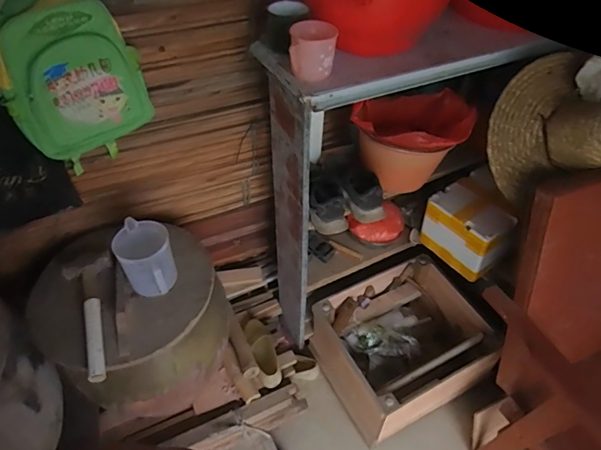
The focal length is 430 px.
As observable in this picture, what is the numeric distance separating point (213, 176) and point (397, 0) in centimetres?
66.3

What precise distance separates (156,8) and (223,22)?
0.152m

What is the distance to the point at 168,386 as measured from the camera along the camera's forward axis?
1.036 m

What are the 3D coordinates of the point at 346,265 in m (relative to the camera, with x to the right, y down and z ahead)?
(0.143, 0.127, 1.363)

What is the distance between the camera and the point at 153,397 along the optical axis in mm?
1022

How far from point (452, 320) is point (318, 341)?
0.462 meters

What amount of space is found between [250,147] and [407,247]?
595mm

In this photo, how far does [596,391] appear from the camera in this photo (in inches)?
51.96

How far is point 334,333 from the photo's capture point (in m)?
1.433

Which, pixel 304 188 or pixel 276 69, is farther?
pixel 304 188

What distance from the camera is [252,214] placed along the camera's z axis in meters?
1.427

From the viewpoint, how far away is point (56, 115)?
88.5 centimetres

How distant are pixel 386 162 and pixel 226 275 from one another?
709mm

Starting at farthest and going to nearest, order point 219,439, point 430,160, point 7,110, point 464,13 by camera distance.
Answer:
1. point 219,439
2. point 430,160
3. point 464,13
4. point 7,110

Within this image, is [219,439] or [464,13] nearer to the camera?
[464,13]

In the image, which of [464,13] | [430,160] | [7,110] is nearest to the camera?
[7,110]

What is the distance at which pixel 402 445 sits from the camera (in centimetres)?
133.7

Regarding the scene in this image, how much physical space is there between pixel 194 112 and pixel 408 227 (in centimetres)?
73.8

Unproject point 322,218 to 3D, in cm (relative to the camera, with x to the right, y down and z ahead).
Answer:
(5.3, -1.6, 106.7)

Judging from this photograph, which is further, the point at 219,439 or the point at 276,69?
the point at 219,439

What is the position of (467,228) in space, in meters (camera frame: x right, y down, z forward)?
(0.448, 0.010, 1.166)

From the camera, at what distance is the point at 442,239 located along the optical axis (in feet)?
4.138

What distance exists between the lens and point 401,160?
41.73 inches
